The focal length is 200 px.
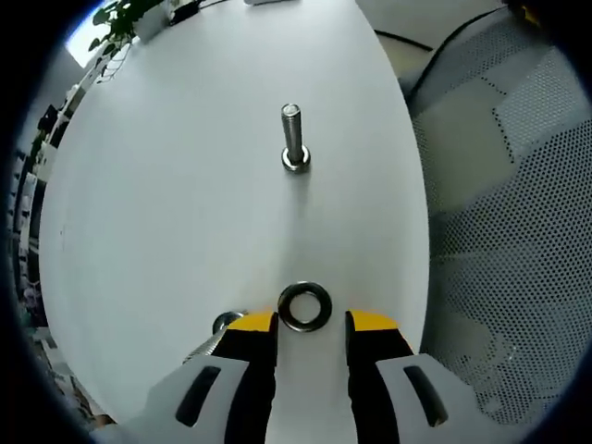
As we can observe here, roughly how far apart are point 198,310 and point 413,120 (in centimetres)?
26.3

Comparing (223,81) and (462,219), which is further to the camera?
(223,81)

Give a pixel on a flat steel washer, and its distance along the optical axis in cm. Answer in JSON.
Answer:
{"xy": [305, 306], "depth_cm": 12.8}

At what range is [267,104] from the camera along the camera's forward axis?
0.154 metres

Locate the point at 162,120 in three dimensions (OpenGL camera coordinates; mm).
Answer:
(-171, 124, -158)

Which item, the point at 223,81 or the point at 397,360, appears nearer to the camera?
the point at 397,360

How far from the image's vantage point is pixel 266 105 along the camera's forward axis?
15.4 cm

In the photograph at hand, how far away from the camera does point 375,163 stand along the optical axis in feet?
0.474

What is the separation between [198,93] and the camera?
162 mm

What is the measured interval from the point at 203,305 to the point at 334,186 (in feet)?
0.450

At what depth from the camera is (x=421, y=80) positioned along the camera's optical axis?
5.65 inches

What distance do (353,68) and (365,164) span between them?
12.9cm

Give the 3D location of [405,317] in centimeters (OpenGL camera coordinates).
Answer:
(7.5, -7.1, -12.6)

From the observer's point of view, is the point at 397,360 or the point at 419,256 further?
the point at 419,256

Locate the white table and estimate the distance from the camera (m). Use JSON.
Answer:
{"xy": [166, 203], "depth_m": 0.142}

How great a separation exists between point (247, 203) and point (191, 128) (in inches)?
4.27

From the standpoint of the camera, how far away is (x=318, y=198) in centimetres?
14.0

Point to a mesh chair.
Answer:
(504,277)

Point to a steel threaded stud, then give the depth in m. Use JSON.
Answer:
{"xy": [294, 139], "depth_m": 0.103}

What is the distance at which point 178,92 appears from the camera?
165 millimetres

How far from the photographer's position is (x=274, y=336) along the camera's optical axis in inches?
3.27
